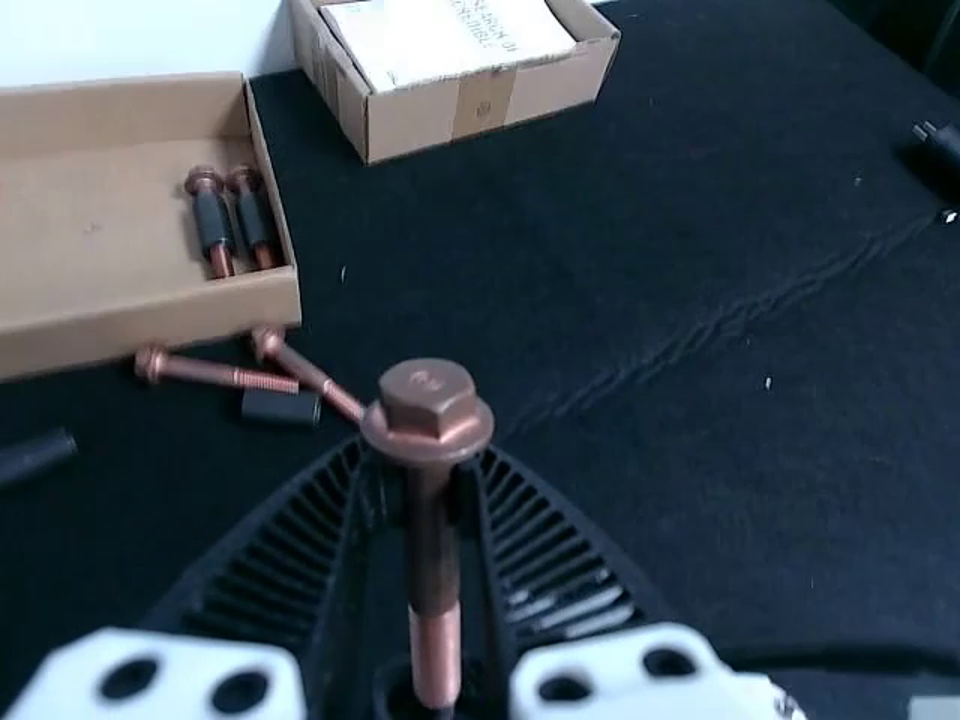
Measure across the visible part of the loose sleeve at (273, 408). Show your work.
Actual span ≈ 3.4 cm
Opposite edges: (242, 408), (320, 408)
Span in pixels = 320 - 242 = 78 px
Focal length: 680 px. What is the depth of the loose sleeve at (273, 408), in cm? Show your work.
Depth = focal length × actual span / span in pixels = 680 × 3.4 / 78 = 29.6 cm
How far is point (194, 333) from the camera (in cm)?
32.1
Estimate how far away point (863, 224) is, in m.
0.451
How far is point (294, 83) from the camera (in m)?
0.446
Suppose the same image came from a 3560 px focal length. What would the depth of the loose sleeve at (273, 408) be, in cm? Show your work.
Depth = focal length × actual span / span in pixels = 3560 × 3.4 / 78 = 155.2 cm
